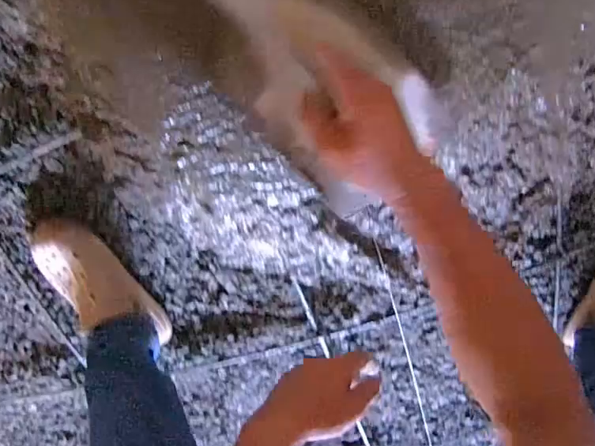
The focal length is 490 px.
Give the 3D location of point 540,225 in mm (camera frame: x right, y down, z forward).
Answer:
(371, 7, 676)

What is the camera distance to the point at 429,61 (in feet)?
1.479

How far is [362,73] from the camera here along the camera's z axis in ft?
1.233

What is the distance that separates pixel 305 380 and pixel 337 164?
0.197 meters

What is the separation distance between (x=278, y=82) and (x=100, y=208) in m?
0.361

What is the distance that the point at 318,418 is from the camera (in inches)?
16.04

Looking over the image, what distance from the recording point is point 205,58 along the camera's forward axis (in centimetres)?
41.8

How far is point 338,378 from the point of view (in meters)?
0.438

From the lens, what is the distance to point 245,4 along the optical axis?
36.9cm

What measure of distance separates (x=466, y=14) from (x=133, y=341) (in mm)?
591

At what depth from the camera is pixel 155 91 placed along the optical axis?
45.3cm

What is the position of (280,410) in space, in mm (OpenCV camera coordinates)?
(-14, 166, 406)

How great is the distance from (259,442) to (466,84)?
40.1cm

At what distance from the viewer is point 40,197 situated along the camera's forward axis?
24.16 inches

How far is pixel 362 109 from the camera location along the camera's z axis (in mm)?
368

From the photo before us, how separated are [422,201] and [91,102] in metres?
0.356

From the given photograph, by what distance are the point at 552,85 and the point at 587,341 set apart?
0.537 meters

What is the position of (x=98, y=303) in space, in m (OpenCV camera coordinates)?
(-0.280, 0.116, 0.641)
